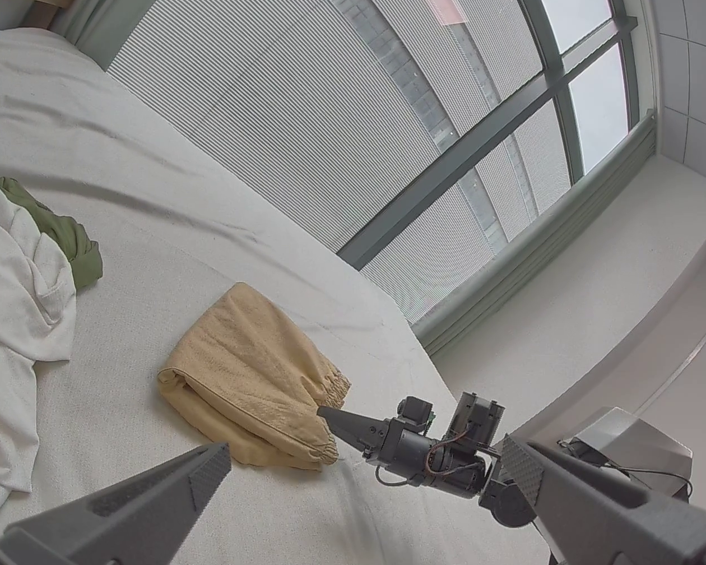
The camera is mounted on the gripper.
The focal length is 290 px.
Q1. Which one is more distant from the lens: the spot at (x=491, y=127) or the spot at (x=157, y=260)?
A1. the spot at (x=491, y=127)

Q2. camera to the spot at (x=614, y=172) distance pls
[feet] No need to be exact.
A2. I'd estimate 5 ft.

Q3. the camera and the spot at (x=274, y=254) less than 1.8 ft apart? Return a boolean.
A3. false

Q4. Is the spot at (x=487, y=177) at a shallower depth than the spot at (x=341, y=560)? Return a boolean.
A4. false

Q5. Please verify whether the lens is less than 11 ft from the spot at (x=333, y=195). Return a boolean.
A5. true

